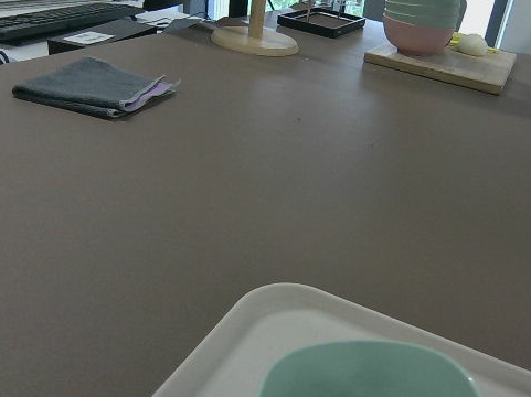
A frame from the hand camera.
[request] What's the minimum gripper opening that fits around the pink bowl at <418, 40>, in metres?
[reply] Around 0.051 m
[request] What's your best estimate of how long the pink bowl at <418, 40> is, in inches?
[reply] Around 4.3 in
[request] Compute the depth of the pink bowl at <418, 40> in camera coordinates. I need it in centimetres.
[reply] Around 88.4 cm
